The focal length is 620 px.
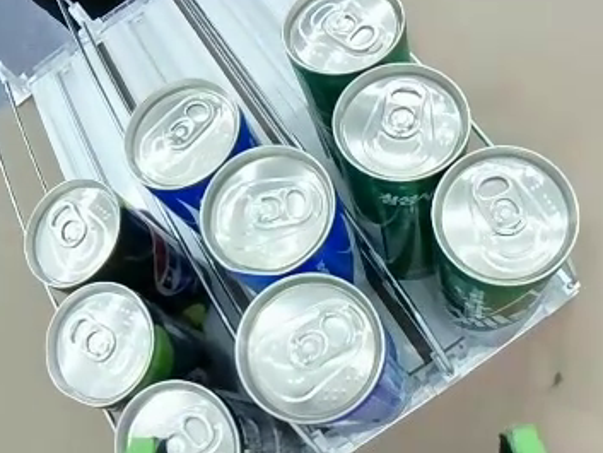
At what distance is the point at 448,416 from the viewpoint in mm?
318

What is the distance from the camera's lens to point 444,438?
0.315m

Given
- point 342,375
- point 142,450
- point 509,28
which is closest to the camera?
point 142,450

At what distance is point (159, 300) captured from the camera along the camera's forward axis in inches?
11.90

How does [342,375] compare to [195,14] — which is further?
[195,14]

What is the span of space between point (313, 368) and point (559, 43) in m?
0.299

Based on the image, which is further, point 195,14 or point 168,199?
point 195,14

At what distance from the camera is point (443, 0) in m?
0.408

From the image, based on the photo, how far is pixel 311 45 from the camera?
24.8 cm

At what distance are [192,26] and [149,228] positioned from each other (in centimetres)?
21.7

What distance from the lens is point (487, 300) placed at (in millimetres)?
221

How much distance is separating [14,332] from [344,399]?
293 millimetres

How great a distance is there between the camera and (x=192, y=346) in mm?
275

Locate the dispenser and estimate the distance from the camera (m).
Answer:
[111,24], 0.460 m

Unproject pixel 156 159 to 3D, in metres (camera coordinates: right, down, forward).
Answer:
(-0.059, -0.027, 0.246)

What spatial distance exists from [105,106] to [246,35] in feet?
0.383

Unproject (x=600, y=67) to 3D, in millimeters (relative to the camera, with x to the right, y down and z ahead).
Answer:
(197, -108, 366)

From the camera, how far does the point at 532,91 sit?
1.215 ft
